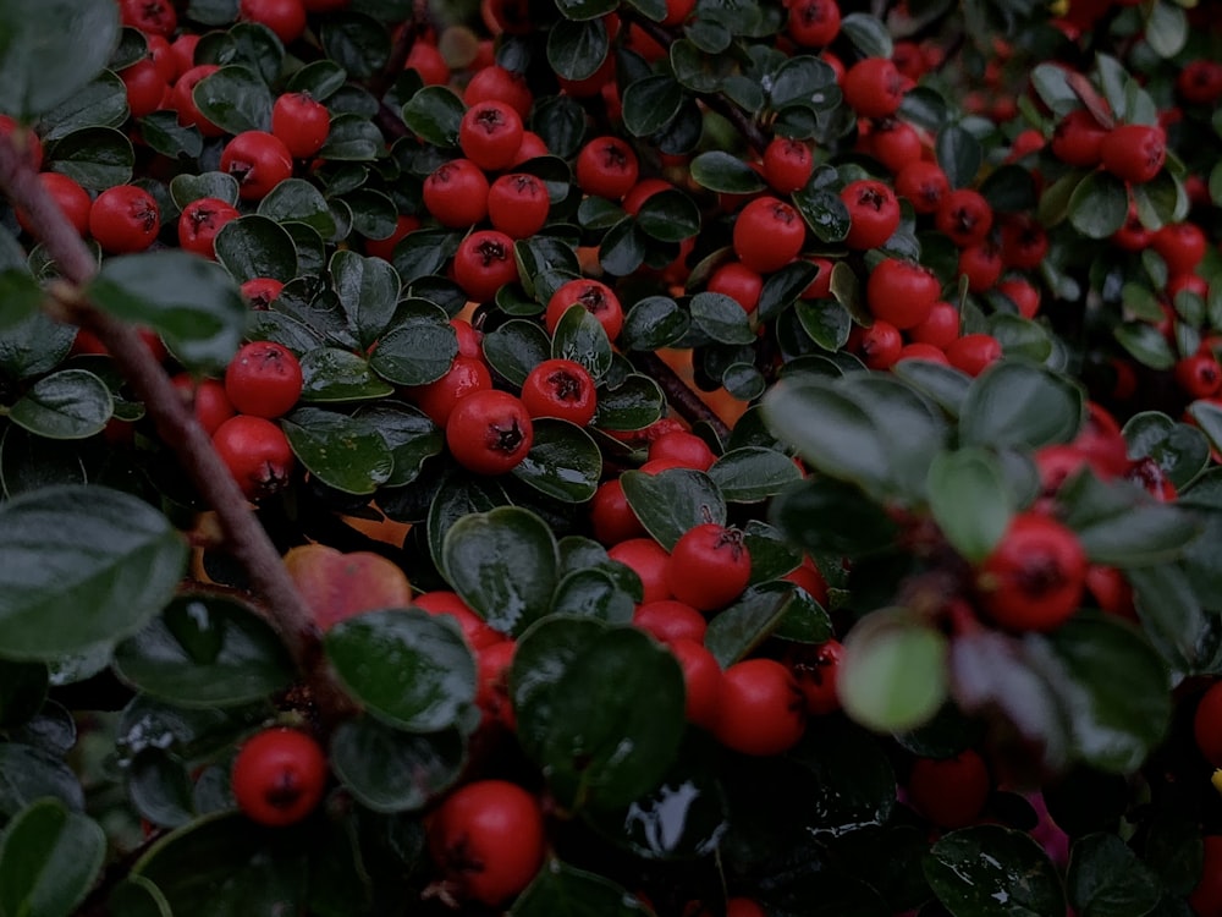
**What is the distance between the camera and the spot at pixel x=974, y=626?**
7.8 cm.

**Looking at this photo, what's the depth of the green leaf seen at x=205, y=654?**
9.0 cm.

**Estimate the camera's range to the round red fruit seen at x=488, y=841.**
8.6 cm.

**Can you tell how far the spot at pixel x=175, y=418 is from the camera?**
8.3 cm.

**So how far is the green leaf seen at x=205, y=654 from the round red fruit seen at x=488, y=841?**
2.0 cm.

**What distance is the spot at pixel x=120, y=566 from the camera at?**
8.5 cm.

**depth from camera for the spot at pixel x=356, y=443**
11.1 cm.

